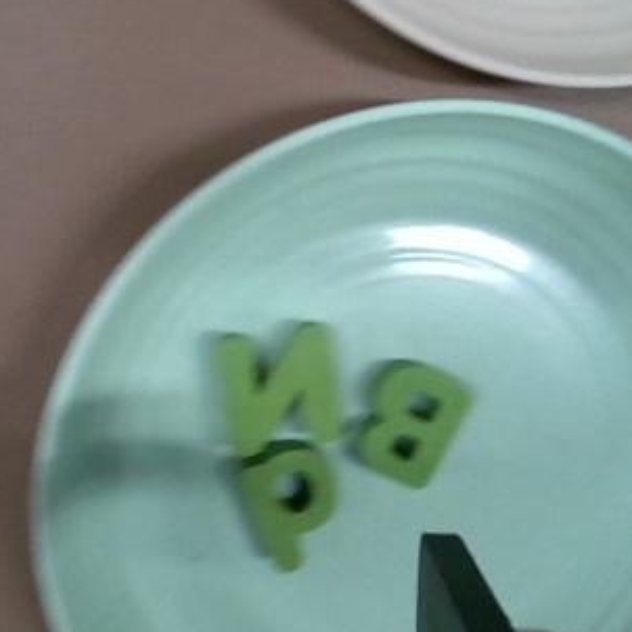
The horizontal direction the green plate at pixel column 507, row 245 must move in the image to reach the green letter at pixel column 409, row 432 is left.
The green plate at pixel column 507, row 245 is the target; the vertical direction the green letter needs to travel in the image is up.
